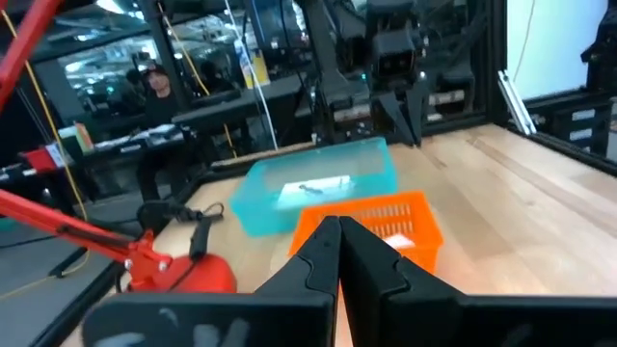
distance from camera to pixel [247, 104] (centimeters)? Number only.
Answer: 105.1
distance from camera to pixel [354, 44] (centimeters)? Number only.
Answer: 48.3
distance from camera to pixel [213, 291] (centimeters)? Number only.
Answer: 34.2
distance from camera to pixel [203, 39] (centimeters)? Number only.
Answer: 267.7
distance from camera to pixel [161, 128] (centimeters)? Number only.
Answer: 215.0
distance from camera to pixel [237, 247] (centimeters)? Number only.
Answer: 47.3
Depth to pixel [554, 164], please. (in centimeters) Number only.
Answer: 48.2
